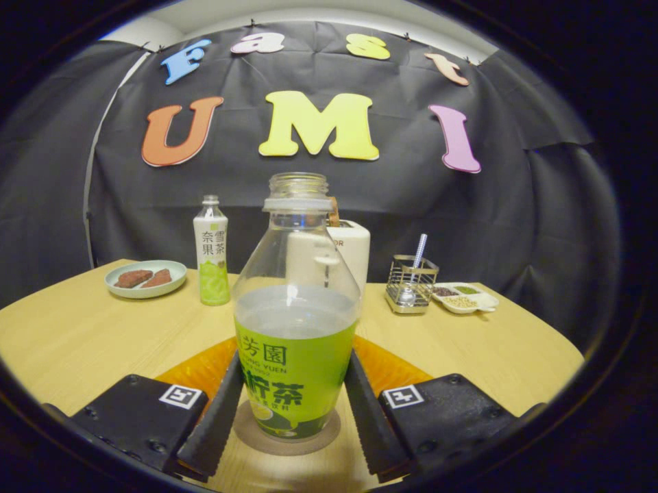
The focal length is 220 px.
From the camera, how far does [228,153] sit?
537 millimetres

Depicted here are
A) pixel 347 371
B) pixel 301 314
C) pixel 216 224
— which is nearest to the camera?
pixel 301 314

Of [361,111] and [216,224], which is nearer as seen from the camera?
[216,224]

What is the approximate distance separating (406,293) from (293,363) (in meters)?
0.35

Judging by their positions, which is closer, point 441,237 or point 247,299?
point 247,299

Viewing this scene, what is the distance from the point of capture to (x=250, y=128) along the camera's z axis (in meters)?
0.54

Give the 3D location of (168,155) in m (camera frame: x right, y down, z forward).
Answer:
(-0.498, -0.348, 0.507)

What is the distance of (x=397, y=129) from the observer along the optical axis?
57.7 centimetres

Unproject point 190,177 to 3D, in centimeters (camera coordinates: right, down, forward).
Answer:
(-40.2, -24.1, 53.0)

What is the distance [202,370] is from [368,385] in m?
0.08

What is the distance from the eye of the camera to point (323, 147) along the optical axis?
56.9cm

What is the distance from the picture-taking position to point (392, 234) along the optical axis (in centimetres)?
60.7

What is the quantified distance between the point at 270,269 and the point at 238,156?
586 millimetres

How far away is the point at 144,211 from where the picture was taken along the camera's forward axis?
519 millimetres

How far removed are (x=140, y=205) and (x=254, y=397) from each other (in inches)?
29.77

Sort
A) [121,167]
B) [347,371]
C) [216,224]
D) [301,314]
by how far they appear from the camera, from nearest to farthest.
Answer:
[301,314] → [347,371] → [216,224] → [121,167]

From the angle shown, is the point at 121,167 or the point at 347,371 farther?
the point at 121,167

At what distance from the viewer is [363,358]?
0.359ft

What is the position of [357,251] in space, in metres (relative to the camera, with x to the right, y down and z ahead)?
(0.041, 0.008, 0.316)

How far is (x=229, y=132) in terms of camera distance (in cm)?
52.9

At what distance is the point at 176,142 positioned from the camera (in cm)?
50.8

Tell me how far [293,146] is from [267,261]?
1.870 feet

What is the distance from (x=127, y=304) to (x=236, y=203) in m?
0.41
